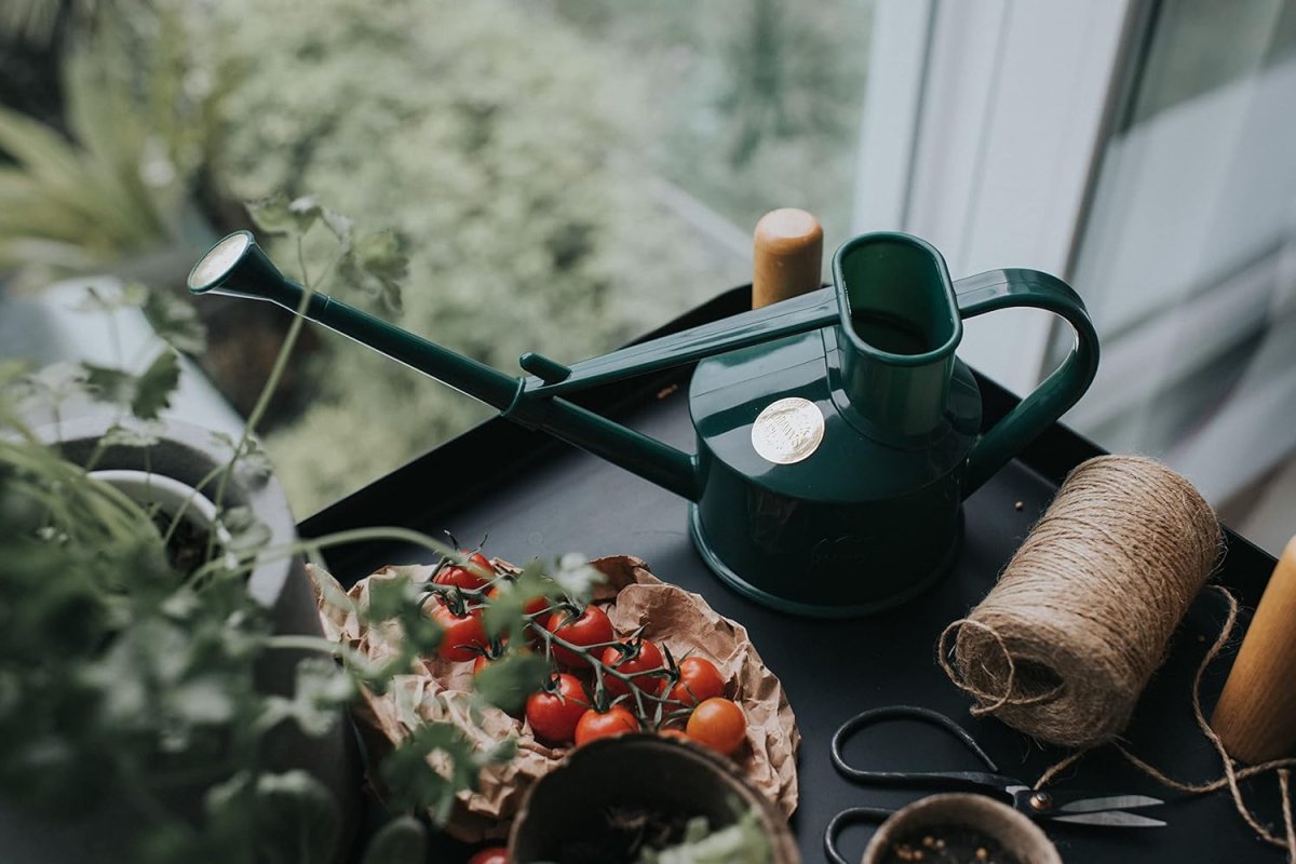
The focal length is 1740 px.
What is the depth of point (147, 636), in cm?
51.4
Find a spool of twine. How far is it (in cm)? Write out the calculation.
Location: (1088, 604)
Edges: (1004, 720), (1178, 474)
Span in the image = sqrt((1178 - 1004)**2 + (720 - 474)**2) = 301 px
Actual span ~ 11.8 cm
Depth = focal length * actual span / span in the image = 1740 * 11.8 / 301 = 68.2 cm
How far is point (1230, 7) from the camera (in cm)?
86.9
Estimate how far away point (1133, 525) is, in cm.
69.3
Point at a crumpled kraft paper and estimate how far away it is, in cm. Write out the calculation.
Location: (538, 758)
Edges: (363, 692), (779, 688)
Span in the image = sqrt((779 - 363)**2 + (692 - 688)**2) = 416 px
Actual span ~ 16.8 cm
Depth = focal length * actual span / span in the image = 1740 * 16.8 / 416 = 70.3 cm
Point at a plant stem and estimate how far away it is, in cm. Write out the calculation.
Location: (265, 396)
Edges: (207, 557), (298, 239)
Span in the image = sqrt((298 - 207)**2 + (557 - 239)**2) = 331 px
Actual span ~ 11.4 cm
Depth = focal length * actual span / span in the image = 1740 * 11.4 / 331 = 59.9 cm
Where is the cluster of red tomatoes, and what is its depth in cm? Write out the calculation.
Location: (595, 671)
Edges: (436, 604), (745, 736)
Span in the image = sqrt((745 - 436)**2 + (736 - 604)**2) = 336 px
Actual span ~ 13.6 cm
Depth = focal length * actual span / span in the image = 1740 * 13.6 / 336 = 70.4 cm
